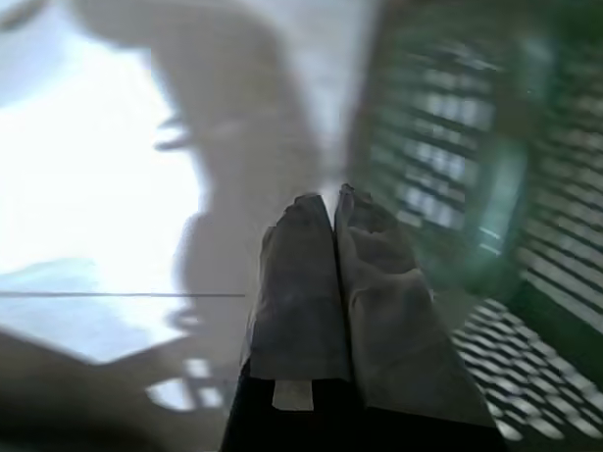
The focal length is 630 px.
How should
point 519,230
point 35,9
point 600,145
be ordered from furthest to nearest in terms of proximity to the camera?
point 519,230 → point 600,145 → point 35,9

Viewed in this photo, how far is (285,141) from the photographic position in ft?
2.259

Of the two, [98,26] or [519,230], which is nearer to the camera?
[98,26]

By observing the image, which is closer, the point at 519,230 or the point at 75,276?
the point at 75,276

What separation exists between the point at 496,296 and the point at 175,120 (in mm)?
430

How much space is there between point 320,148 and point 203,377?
30.1 cm

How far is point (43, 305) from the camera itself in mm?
671

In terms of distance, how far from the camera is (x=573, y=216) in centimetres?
70.6

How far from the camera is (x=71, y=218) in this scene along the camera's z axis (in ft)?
2.146

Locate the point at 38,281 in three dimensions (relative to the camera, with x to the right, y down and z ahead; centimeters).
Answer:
(-28.3, 6.0, 66.3)

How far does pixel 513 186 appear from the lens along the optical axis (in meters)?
0.765

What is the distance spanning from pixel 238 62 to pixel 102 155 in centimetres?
17.2

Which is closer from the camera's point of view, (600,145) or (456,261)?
(600,145)

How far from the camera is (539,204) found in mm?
753

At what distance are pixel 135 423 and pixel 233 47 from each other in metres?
0.444

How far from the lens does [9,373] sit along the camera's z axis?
0.681 meters

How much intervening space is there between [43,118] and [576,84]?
577 mm

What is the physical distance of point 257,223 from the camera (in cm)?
70.4

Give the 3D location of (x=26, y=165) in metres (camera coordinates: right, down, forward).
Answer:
(-0.281, -0.062, 0.631)

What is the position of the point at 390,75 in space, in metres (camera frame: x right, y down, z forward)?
(0.097, -0.166, 0.696)

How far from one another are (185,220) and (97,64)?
0.604ft

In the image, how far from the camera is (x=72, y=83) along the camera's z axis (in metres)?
0.622

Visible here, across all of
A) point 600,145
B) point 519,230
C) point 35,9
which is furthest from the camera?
point 519,230
